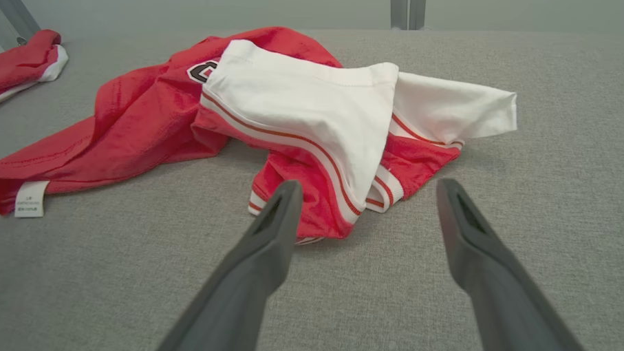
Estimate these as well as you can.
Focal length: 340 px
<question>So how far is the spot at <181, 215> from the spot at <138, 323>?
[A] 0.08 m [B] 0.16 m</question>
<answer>[A] 0.08 m</answer>
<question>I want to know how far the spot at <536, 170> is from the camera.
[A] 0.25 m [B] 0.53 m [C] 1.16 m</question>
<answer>[A] 0.25 m</answer>
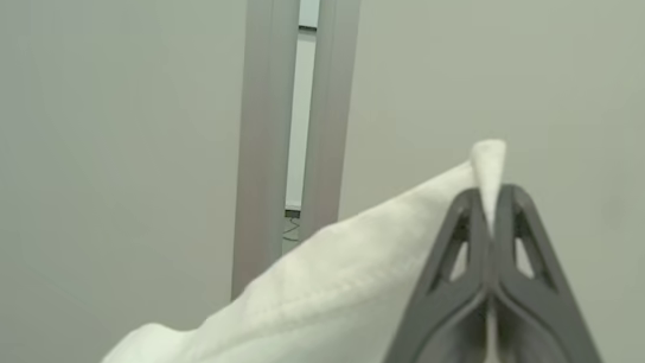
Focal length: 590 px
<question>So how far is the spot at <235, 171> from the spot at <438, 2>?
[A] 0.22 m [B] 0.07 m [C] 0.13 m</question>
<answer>[A] 0.22 m</answer>
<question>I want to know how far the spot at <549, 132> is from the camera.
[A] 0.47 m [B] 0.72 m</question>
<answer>[A] 0.47 m</answer>
